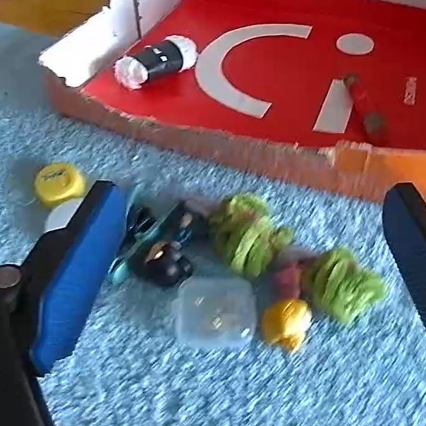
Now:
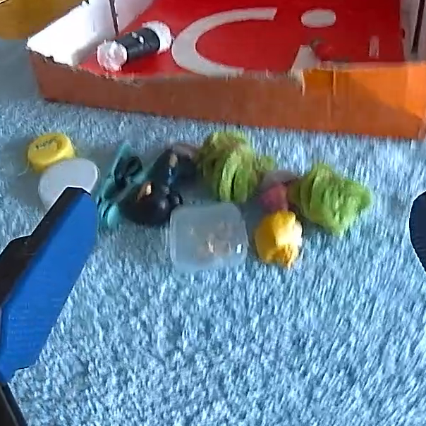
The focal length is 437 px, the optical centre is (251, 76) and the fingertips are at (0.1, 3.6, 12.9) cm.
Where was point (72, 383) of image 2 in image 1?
out of view
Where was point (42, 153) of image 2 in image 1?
[50, 186]
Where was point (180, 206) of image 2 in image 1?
[190, 276]
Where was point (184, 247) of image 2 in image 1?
[190, 322]
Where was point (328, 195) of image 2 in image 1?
[343, 289]
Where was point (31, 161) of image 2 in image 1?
[38, 193]
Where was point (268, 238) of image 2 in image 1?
[276, 324]
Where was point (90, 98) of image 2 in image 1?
[105, 123]
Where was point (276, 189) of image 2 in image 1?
[290, 270]
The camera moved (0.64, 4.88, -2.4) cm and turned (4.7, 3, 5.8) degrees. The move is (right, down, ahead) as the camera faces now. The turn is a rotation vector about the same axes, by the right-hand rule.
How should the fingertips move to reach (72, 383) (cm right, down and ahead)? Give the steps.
Match in image 1: out of view, so can't triangulate
Estimated depth ~ 13.3 cm
Right of the camera ~ -7.3 cm
Down from the camera ~ 12.4 cm
From the fingertips = (right, down, depth) - fingertips = (-7.3, 12.4, 13.3) - (0.1, 3.6, 12.9) = (-7.4, 8.8, 0.4) cm
Is that point where the fingertips would close? no
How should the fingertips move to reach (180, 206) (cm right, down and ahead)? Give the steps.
Match in image 1: (190, 276)
Lens distortion: too large to triangulate
Estimated depth ~ 20.9 cm
Right of the camera ~ -3.5 cm
Down from the camera ~ 6.5 cm
From the fingertips = (right, down, depth) - fingertips = (-3.5, 6.5, 20.9) - (0.1, 3.6, 12.9) = (-3.6, 2.9, 8.0) cm
Is that point where the fingertips would close? no
